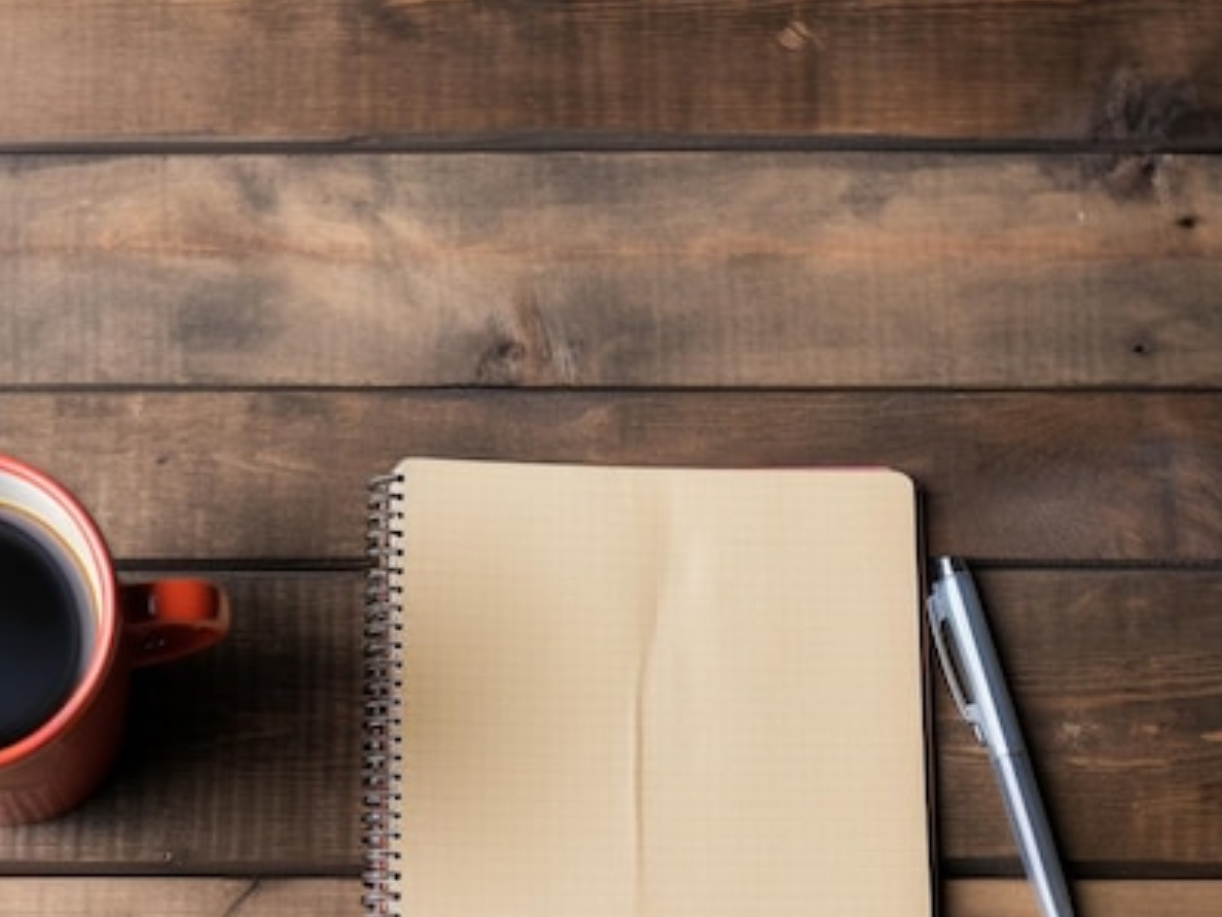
[INFO] the silver pen clip at <951, 662> longest dimension (millimetres): 50
[INFO] the silver pen clip at <951, 662> width estimate (millimetres): 4
[INFO] the red coffee mug at <41, 557> ↔ the pen barrel at <1038, 847> distance (millimetres): 319
